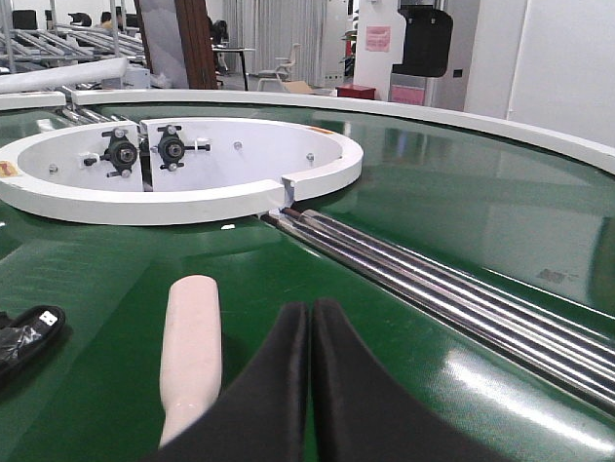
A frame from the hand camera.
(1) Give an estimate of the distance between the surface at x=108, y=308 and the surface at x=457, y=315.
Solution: Best guess: 32.8 centimeters.
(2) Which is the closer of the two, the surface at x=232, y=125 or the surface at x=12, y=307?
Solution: I'd say the surface at x=12, y=307.
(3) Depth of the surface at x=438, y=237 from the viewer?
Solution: That's 64.4 centimeters.
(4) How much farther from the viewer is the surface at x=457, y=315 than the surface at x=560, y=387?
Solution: About 8.8 centimeters further away.
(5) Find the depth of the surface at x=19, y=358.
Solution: Roughly 36.3 centimeters from the viewpoint.
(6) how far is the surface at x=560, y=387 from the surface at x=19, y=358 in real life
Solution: Straight line: 40.6 centimeters.
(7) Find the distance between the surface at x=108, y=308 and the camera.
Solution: About 45.6 centimeters.
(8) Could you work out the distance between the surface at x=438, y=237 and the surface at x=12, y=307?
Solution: 49.1 centimeters
